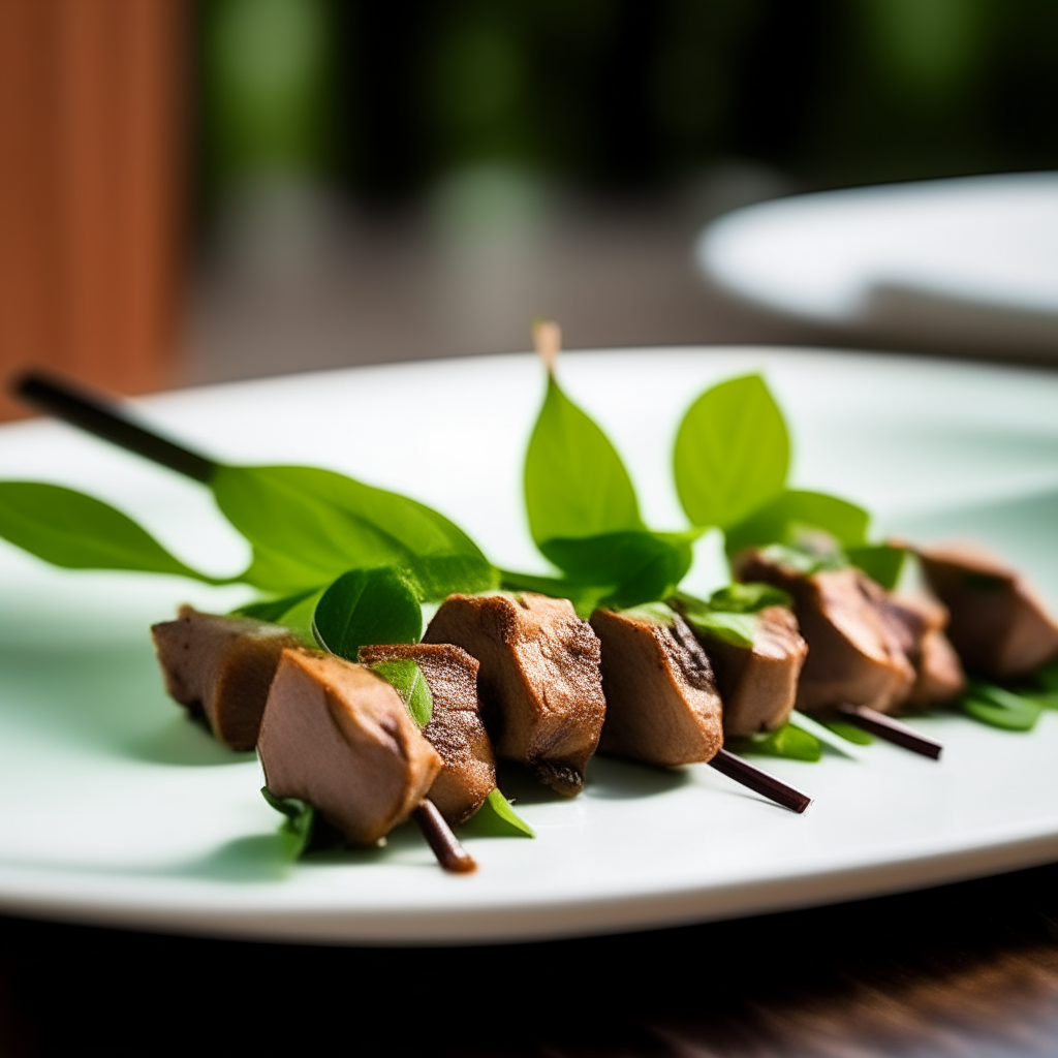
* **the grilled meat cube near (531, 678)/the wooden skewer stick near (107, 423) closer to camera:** The grilled meat cube.
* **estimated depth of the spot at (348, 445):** 67 centimeters.
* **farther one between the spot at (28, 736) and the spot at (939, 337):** The spot at (939, 337).
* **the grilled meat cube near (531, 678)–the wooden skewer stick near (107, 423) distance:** 17 centimeters.
